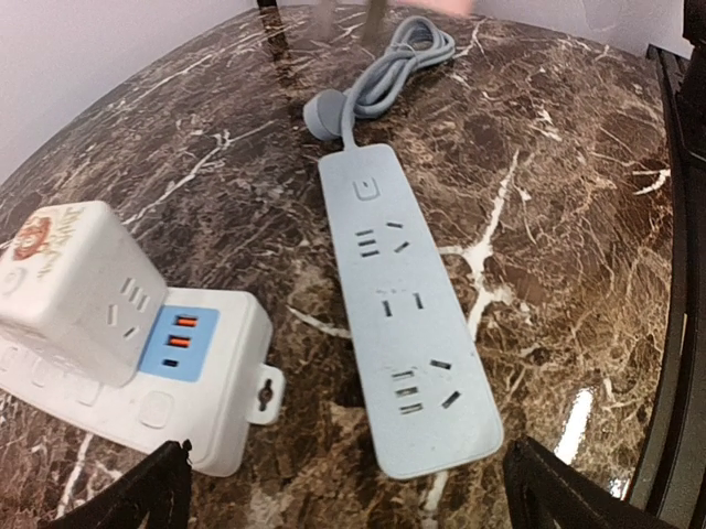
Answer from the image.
Any idea how wide the white power strip @ [432, 412] is?
(A) 0.043 m
(B) 0.064 m
(C) 0.095 m
Answer: A
